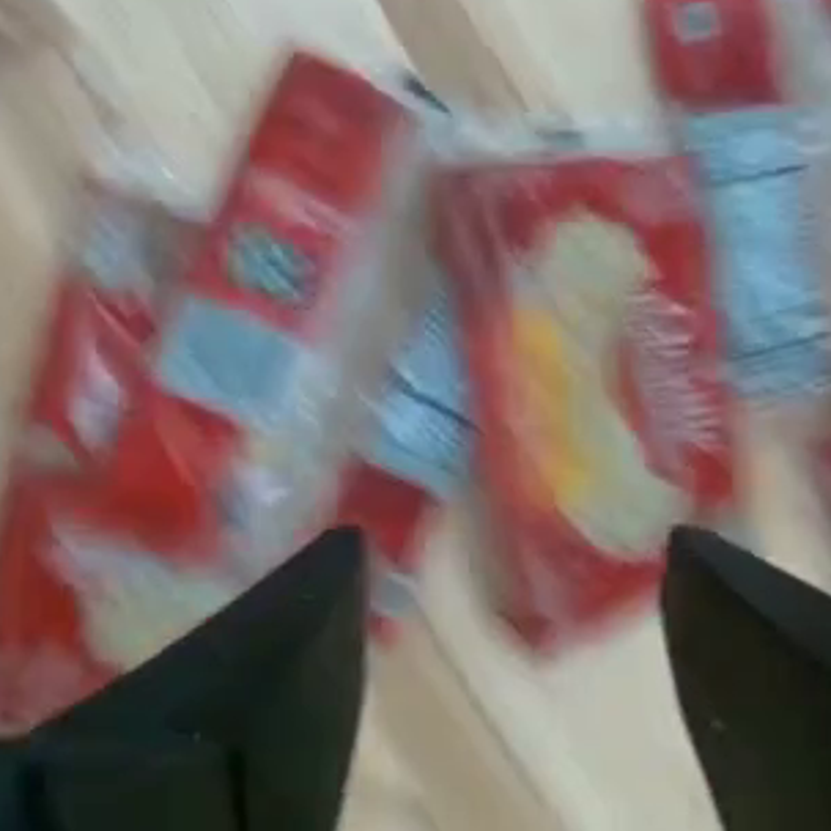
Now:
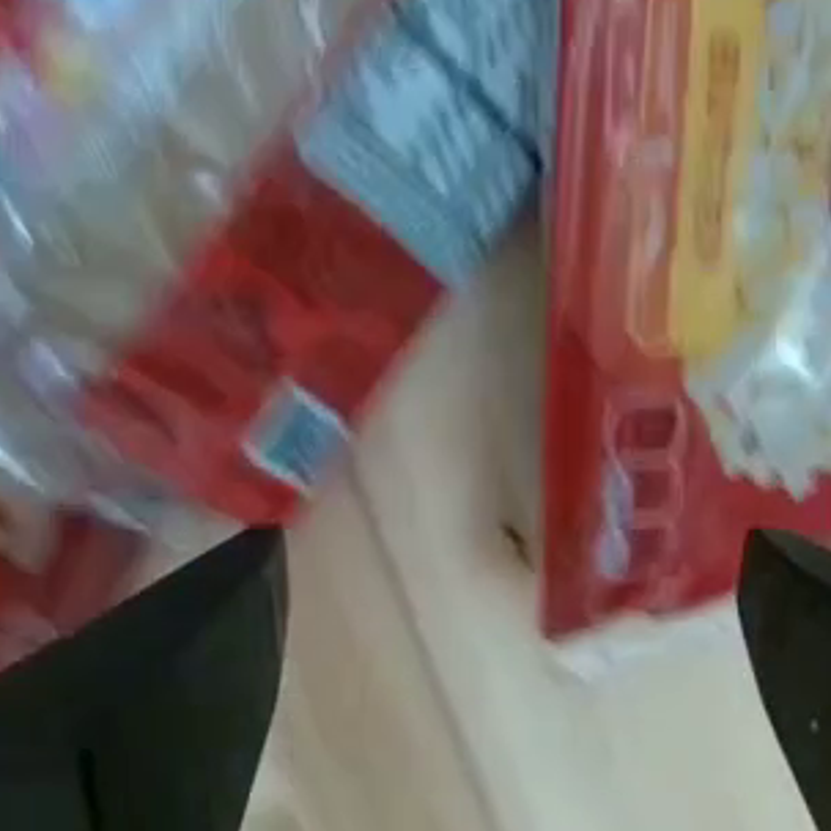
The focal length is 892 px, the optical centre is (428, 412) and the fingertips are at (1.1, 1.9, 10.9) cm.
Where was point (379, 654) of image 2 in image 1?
[445, 693]
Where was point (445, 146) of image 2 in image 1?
[429, 435]
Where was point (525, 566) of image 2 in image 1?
[514, 630]
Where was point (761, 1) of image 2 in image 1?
[561, 332]
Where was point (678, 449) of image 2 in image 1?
[571, 556]
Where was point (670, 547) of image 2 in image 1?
[583, 603]
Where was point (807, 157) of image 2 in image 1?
[606, 394]
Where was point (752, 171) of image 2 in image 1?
[577, 414]
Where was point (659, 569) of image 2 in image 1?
[576, 616]
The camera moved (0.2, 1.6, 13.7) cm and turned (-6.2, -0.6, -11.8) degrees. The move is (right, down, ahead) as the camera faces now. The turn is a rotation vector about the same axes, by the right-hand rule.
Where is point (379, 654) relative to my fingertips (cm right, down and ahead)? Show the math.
Same point in image 1: (445, 693)
Lens distortion: small
Without the rotation = (445, 693) rotated by (6.2, 0.6, 11.8) degrees = (407, 589)
Shift in y = 589 - 654 = -65 px
Pixels from centre = 589 - 412 = 177 px
Depth = (focal length * move down - pixels from centre * move ahead) / shift = (892 * 1.6 - 177 * 13.7) / (-65) = (1427.2 - 2424.9) / (-65) = -997.7 / (-65) = 15.3 cm
Right of the camera = (x - centre x) * depth / focal length = (379 - 428) * 15.3 / 892 = -0.8 cm
Down from the camera = (y - centre y) * depth / focal length = (654 - 412) * 15.3 / 892 = 4.2 cm
Offset = (right, down, depth) - fingertips = (-0.8, 4.2, 15.3) - (1.1, 1.9, 10.9) = (-1.9, 2.3, 4.4) cm
Is that point where the fingertips would close? no
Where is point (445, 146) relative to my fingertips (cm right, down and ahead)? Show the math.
Same point in image 1: (429, 435)
Lens distortion: small
Without the rotation = (429, 435) rotated by (6.2, 0.6, 11.8) degrees = (443, 340)
Shift in y = 340 - 146 = 194 px
Pixels from centre = 340 - 412 = -72 px
Depth = (focal length * move down - pixels from centre * move ahead) / shift = (892 * 1.6 - (-72) * 13.7) / 194 = (1427.2 - (-986.4)) / 194 = 2413.6 / 194 = 12.4 cm
Right of the camera = (x - centre x) * depth / focal length = (445 - 428) * 12.4 / 892 = 0.2 cm
Down from the camera = (y - centre y) * depth / focal length = (146 - 412) * 12.4 / 892 = -3.7 cm
Offset = (right, down, depth) - fingertips = (0.2, -3.7, 12.4) - (1.1, 1.9, 10.9) = (-0.9, -5.6, 1.5) cm
Is that point where the fingertips would close? no
